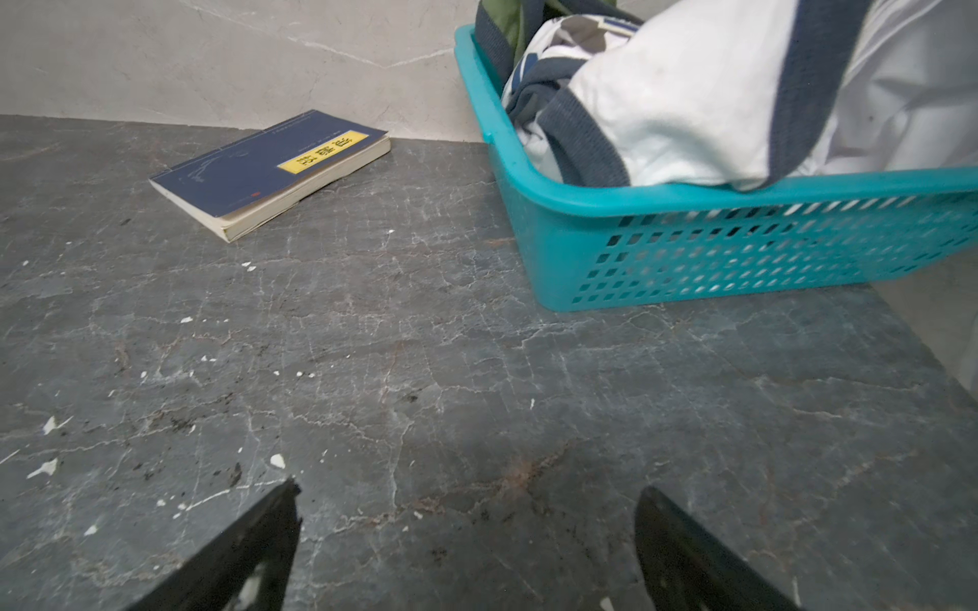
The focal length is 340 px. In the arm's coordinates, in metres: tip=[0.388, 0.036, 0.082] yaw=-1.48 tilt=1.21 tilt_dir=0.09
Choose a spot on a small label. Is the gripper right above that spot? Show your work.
Small label: pixel (341, 143)
Going straight down, the gripper lands at: (461, 553)
Error right in the picture ≈ -0.124 m
Error up in the picture ≈ 0.322 m
Picture right, in the arm's axes = (cos(yaw), sin(yaw)) = (cos(-1.48), sin(-1.48)) = (0.091, -0.996)
Picture up, in the arm's axes = (-sin(yaw), cos(yaw)) = (0.996, 0.091)
Move = error right × picture right + error up × picture up = -0.124 × (0.091, -0.996) + 0.322 × (0.996, 0.091) = (0.309, 0.153) m
New position = tip + move = (0.388, 0.036) + (0.309, 0.153) = (0.697, 0.189) m
Length of the move = √(0.309² + 0.153²) = 0.345 m
Lined up (within 0.02 m)? 0.345 ≥ 0.02, so no
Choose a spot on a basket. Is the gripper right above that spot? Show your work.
Basket: pixel (667, 243)
Going straight down, the gripper lands at: (461, 553)
Error right in the picture ≈ 0.104 m
Error up in the picture ≈ 0.113 m
Picture right, in the arm's axes = (cos(yaw), sin(yaw)) = (cos(-1.48), sin(-1.48)) = (0.091, -0.996)
Picture up, in the arm's axes = (-sin(yaw), cos(yaw)) = (0.996, 0.091)
Move = error right × picture right + error up × picture up = 0.104 × (0.091, -0.996) + 0.113 × (0.996, 0.091) = (0.122, -0.093) m
New position = tip + move = (0.388, 0.036) + (0.122, -0.093) = (0.510, -0.057) m
Length of the move = √(0.122² + (-0.093)²) = 0.153 m
Lined up (within 0.02 m)? 0.153 ≥ 0.02, so no
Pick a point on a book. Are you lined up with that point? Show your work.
Book: pixel (242, 183)
Going straight down, the gripper lands at: (461, 553)
Error right in the picture ≈ -0.192 m
Error up in the picture ≈ 0.249 m
Picture right, in the arm's axes = (cos(yaw), sin(yaw)) = (cos(-1.48), sin(-1.48)) = (0.091, -0.996)
Picture up, in the arm's axes = (-sin(yaw), cos(yaw)) = (0.996, 0.091)
Move = error right × picture right + error up × picture up = -0.192 × (0.091, -0.996) + 0.249 × (0.996, 0.091) = (0.231, 0.214) m
New position = tip + move = (0.388, 0.036) + (0.231, 0.214) = (0.619, 0.250) m
Length of the move = √(0.231² + 0.214²) = 0.315 m
Lined up (within 0.02 m)? 0.315 ≥ 0.02, so no
